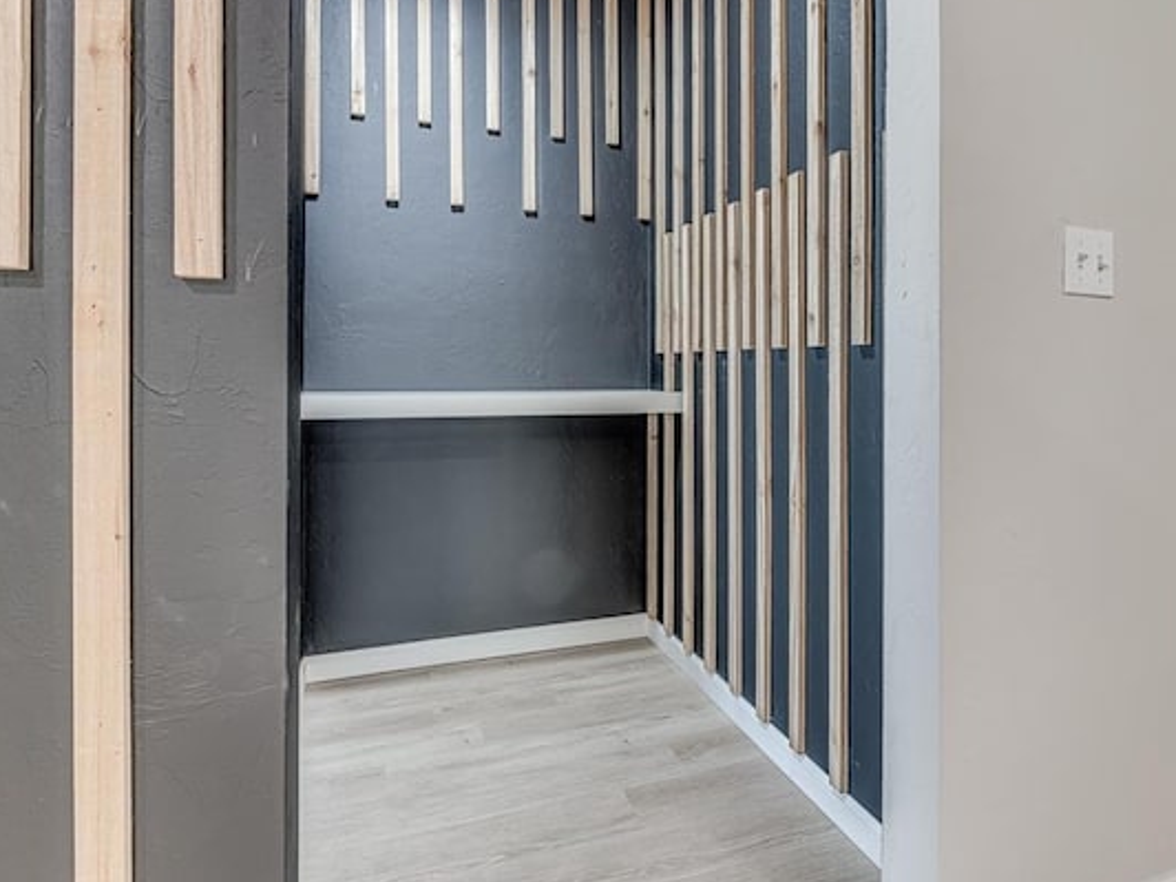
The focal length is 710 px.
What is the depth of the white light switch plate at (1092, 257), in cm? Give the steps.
Edge pixels: (1089, 227), (1089, 297)
Real size: about 12.6 cm
Size in the image = 297 - 227 = 70 px
Depth = focal length * real size / size in the image = 710 * 12.6 / 70 = 127.8 cm
